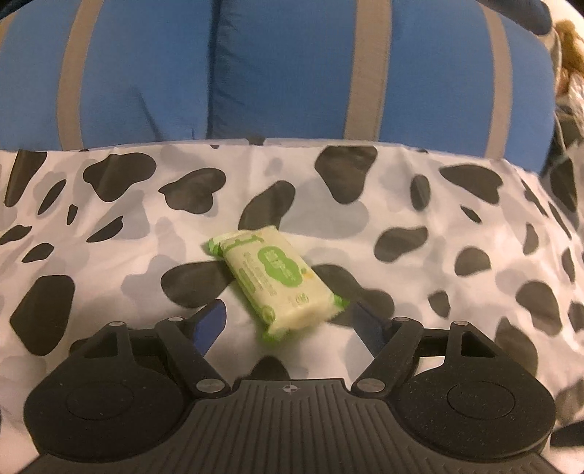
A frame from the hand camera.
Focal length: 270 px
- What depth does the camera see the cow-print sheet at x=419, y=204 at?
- 10.4 in.
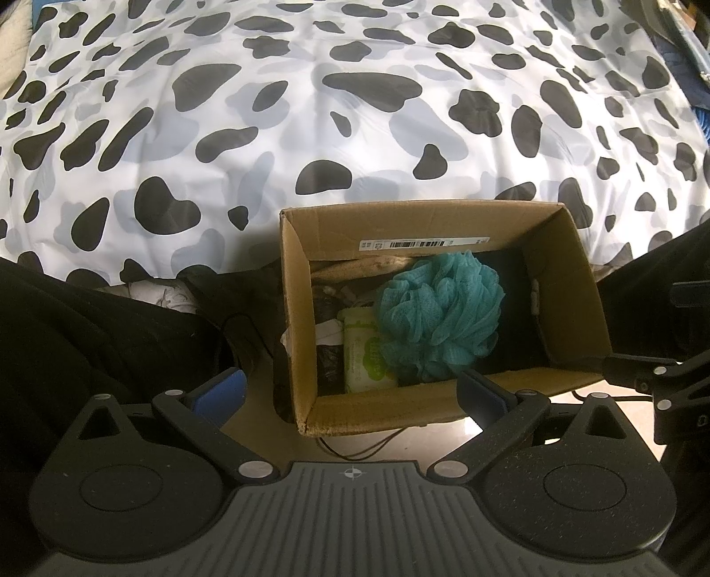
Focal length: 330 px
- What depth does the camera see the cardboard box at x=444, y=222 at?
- 10.7 in.
